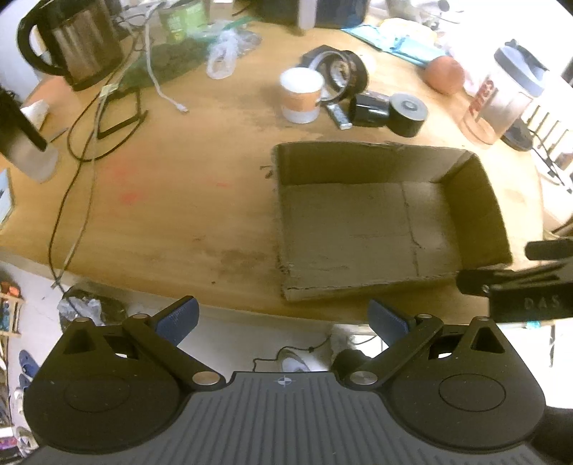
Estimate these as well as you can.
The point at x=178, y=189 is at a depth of 12 in.
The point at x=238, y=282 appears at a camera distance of 11 in.
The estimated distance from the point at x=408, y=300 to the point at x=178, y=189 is 12 in.
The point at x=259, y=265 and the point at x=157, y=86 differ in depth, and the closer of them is the point at x=259, y=265.
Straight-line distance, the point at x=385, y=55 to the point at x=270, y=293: 20 in.
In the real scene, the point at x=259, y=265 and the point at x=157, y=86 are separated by 14 in, point to point.
